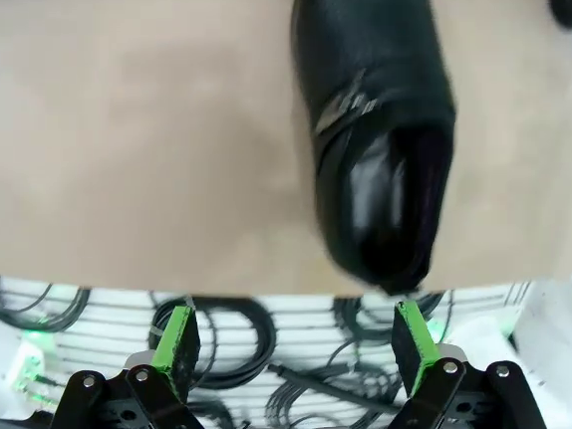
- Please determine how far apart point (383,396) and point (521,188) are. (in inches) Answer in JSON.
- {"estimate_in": 18}
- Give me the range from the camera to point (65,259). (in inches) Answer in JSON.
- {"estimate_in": 10}
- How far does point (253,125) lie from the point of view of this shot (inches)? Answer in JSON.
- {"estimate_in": 10}
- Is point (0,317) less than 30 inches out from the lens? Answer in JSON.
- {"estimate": true}
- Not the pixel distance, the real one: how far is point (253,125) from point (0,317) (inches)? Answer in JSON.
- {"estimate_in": 19}
